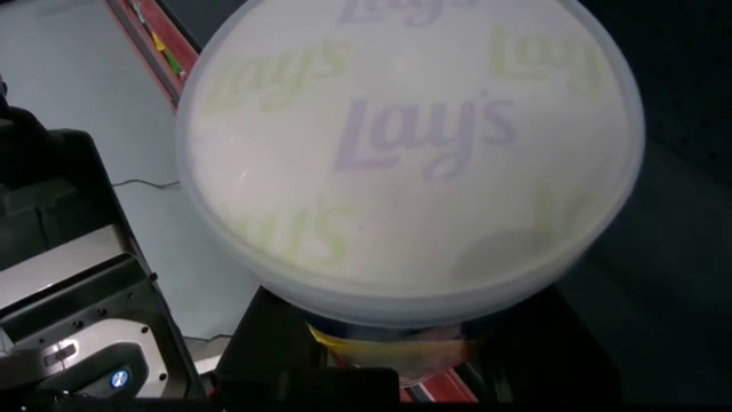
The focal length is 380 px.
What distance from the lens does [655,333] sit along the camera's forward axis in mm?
261

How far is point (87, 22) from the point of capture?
1.841 m

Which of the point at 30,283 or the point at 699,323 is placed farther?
the point at 30,283

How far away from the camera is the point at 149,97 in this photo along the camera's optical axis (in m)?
1.570

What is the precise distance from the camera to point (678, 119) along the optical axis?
332 millimetres

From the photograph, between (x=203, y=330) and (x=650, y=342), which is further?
(x=203, y=330)

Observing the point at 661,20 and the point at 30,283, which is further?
the point at 30,283

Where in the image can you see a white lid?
(406, 143)

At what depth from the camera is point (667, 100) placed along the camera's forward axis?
0.332 m

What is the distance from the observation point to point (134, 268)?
47.7 cm

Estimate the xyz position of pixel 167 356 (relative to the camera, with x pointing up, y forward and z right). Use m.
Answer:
(-0.165, 0.415, -0.219)

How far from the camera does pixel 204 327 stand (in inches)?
45.84

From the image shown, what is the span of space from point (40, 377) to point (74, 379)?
0.035 metres

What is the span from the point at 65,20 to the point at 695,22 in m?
2.483

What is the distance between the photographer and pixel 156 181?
1378 millimetres

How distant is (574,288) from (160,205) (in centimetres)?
142.9

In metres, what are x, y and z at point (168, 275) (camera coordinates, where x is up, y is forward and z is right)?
(-0.228, 1.257, -0.660)

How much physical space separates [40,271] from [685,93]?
70.1 cm
